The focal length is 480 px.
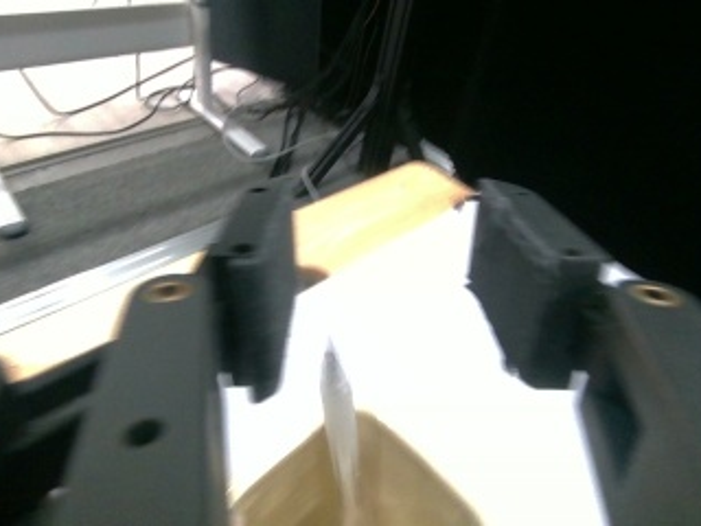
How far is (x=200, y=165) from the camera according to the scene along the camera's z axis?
4.994 ft

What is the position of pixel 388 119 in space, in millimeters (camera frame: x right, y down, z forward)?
(116, -432, 1427)

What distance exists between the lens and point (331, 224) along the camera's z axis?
45.6cm

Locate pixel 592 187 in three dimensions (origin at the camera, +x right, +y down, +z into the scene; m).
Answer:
(0.577, -0.180, 1.124)

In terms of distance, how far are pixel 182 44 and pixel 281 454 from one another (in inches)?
64.23

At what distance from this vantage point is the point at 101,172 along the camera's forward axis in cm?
141.0

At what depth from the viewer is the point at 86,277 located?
1.117 metres

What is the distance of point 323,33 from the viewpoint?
5.130ft

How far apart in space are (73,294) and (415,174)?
900 mm

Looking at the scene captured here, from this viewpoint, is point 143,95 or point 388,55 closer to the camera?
point 388,55

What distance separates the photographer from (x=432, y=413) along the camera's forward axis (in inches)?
11.97

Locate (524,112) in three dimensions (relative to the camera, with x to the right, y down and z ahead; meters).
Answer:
(0.442, -0.381, 1.198)

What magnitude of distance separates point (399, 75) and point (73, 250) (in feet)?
3.237

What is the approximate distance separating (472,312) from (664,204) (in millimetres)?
880

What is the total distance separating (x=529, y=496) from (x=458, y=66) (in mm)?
1297

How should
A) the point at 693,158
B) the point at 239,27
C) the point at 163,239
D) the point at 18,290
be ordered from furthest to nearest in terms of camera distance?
the point at 239,27
the point at 163,239
the point at 18,290
the point at 693,158

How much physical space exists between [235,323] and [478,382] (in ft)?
0.893

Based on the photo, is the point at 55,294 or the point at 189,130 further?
the point at 189,130

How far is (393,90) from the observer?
1369 mm

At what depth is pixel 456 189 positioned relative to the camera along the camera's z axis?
1.764ft

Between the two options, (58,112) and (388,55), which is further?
(58,112)

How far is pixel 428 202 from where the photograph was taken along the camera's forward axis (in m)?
0.509

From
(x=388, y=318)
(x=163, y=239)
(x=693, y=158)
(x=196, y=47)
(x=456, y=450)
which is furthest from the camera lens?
(x=196, y=47)
